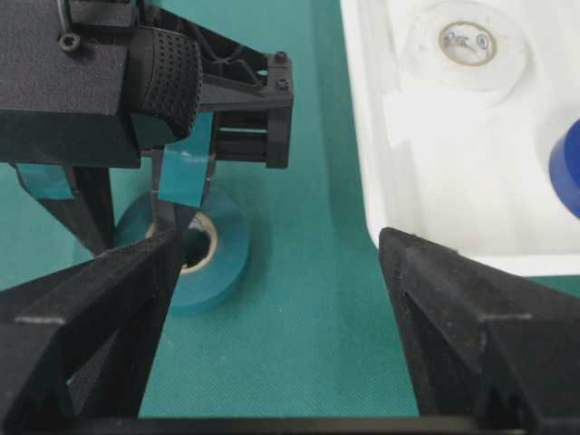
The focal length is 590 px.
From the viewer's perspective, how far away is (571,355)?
79 millimetres

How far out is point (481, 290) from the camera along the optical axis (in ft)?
0.336

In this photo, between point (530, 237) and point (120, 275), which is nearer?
point (120, 275)

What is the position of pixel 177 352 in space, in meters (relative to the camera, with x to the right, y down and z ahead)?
(-0.054, 0.063, 0.296)

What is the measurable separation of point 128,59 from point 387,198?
0.572 ft

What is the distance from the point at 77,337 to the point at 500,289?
2.82 inches

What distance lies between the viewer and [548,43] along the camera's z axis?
1.283 feet

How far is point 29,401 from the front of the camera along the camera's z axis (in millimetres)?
80

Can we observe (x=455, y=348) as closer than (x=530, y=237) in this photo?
Yes

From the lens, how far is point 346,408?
0.288 metres

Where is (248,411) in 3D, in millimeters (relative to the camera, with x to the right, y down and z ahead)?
(-18, 89, 286)

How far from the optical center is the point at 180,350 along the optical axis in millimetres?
296

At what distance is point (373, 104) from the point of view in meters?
0.337

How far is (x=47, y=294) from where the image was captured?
101 mm

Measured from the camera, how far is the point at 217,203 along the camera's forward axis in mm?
312

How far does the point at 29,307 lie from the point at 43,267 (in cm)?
23.2

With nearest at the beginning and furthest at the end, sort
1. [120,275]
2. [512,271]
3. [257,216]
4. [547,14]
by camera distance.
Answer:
[120,275]
[512,271]
[257,216]
[547,14]

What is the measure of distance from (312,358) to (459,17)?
0.234m

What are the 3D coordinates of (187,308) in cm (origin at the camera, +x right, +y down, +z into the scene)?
(-4.8, 4.0, 29.2)

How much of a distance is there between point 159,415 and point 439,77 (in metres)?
0.247

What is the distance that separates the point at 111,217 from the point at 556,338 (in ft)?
0.787

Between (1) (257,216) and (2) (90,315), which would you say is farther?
(1) (257,216)

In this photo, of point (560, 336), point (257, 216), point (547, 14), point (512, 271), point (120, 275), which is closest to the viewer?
point (560, 336)
